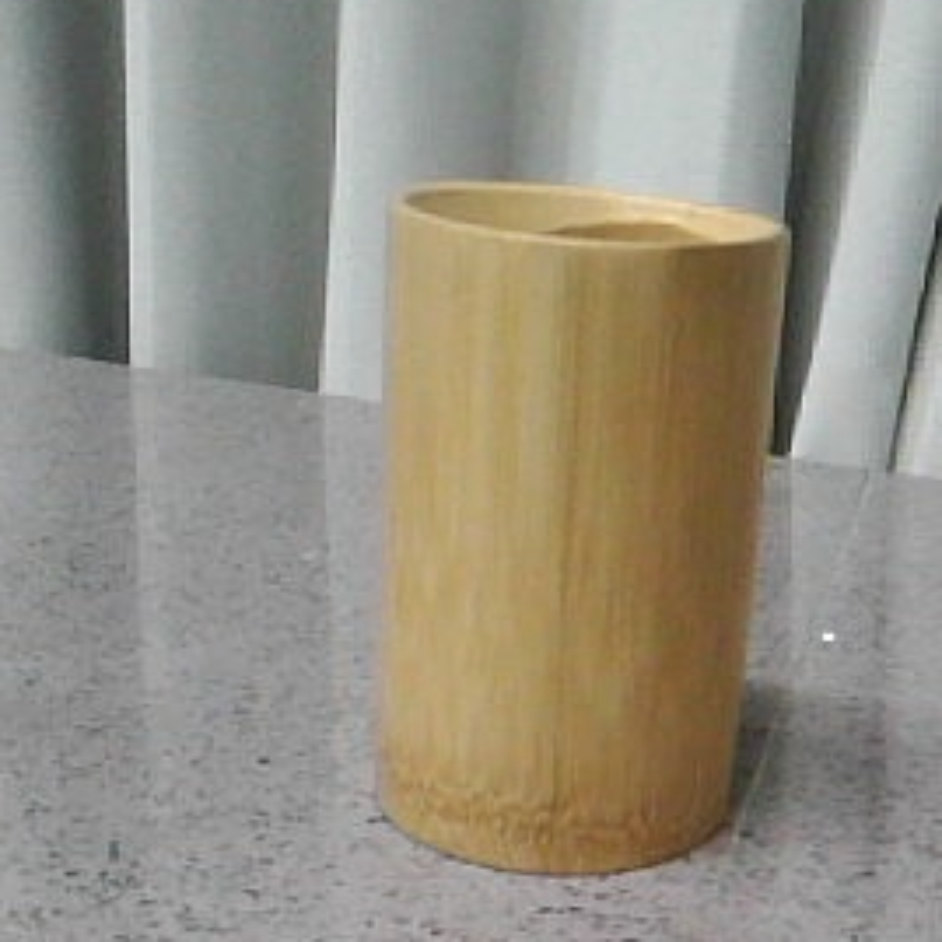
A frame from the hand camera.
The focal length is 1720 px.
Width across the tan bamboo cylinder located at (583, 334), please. 7.3 cm.
